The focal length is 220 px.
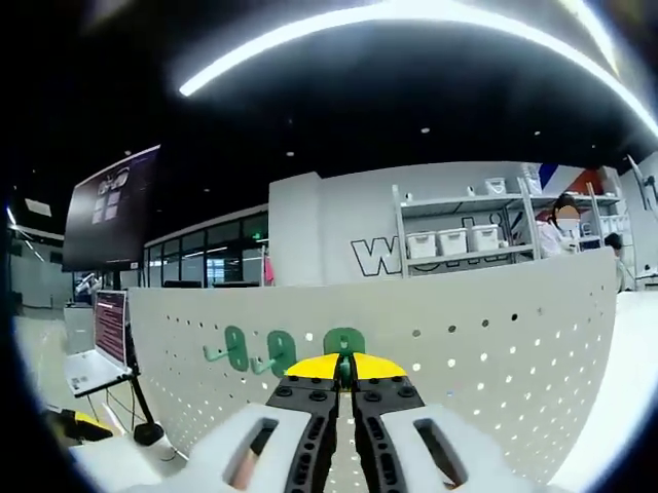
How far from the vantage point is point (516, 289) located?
11.8 cm

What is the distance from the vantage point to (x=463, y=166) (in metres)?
2.475

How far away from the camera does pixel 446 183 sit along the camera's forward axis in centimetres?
251.3

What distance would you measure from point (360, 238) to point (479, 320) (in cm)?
259.4

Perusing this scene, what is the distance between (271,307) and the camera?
163 millimetres

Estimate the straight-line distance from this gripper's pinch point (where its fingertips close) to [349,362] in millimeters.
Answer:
20

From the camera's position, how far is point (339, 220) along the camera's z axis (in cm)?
280.6

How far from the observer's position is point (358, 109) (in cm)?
187.5

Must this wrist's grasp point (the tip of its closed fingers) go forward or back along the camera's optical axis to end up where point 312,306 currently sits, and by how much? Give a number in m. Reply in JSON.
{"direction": "forward", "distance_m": 0.027}

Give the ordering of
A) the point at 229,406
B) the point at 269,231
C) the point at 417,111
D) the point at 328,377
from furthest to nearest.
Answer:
the point at 269,231, the point at 417,111, the point at 229,406, the point at 328,377

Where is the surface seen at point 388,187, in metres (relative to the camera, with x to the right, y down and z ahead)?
(0.612, -0.852, 2.708)

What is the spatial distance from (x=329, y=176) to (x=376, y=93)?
148.6 centimetres

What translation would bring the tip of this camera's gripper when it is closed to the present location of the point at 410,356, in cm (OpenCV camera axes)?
(3.7, 1.7, 0.6)

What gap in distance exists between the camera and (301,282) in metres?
2.589

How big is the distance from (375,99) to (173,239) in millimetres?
5129

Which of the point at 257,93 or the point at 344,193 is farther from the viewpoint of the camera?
the point at 344,193

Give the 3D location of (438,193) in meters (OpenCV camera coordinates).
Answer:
(1.247, -0.759, 2.525)

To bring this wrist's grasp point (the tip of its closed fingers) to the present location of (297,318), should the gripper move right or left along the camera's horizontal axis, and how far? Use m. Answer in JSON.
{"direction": "left", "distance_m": 0.044}

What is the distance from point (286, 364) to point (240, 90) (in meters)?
2.255

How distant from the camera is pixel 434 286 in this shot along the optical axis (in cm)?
13.6

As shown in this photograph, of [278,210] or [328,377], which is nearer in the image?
[328,377]

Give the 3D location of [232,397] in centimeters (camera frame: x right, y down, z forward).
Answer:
(-11.2, 15.1, 16.8)

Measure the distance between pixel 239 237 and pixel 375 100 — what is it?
3.066 metres

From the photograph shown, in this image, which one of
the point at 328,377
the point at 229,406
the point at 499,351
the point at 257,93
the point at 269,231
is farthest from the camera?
the point at 269,231

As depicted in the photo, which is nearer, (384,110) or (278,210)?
(384,110)

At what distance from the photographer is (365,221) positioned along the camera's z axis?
272.0cm

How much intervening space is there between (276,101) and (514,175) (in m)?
3.204
